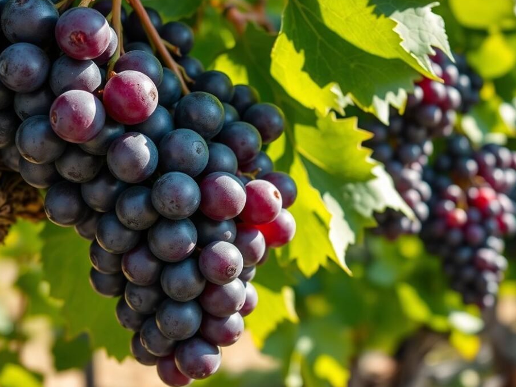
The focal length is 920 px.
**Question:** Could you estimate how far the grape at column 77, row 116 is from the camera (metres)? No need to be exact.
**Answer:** 0.28 m.

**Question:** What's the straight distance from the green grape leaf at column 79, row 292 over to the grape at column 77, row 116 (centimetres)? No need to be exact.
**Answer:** 12 cm.

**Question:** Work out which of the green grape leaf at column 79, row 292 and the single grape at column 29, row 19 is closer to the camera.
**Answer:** The single grape.

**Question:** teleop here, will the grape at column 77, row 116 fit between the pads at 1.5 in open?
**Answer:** Yep.

